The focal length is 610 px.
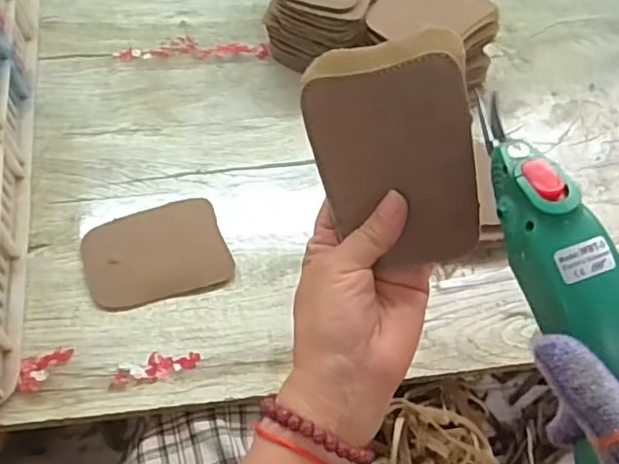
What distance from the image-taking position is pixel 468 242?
0.34 meters

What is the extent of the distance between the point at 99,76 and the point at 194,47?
10.5 cm

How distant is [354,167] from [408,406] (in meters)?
0.22

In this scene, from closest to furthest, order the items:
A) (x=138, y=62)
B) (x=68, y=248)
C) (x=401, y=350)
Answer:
(x=401, y=350)
(x=68, y=248)
(x=138, y=62)

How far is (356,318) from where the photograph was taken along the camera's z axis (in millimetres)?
319

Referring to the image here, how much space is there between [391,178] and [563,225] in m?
0.10

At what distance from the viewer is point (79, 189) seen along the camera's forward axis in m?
0.55

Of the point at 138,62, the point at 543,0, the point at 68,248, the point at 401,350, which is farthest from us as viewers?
the point at 543,0

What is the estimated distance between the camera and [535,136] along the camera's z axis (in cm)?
62.7

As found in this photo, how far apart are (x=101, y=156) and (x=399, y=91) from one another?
1.159ft

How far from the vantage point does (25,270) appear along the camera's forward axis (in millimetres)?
497

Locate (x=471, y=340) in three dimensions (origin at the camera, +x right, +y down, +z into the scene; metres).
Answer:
(0.134, 0.089, 0.501)

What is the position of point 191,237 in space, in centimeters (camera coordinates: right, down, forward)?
(-10.1, 0.5, 52.0)

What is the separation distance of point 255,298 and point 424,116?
24.5cm

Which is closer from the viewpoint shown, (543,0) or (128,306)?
(128,306)

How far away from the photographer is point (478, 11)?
23.51 inches

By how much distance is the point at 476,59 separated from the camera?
62.3 cm

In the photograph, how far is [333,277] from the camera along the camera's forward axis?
0.32 meters

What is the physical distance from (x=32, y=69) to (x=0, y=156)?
6.44 inches

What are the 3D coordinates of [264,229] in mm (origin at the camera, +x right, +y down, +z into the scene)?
(-40, -2, 536)

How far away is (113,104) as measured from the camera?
60.6 cm

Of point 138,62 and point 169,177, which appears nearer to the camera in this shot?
point 169,177

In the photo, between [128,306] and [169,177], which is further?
[169,177]
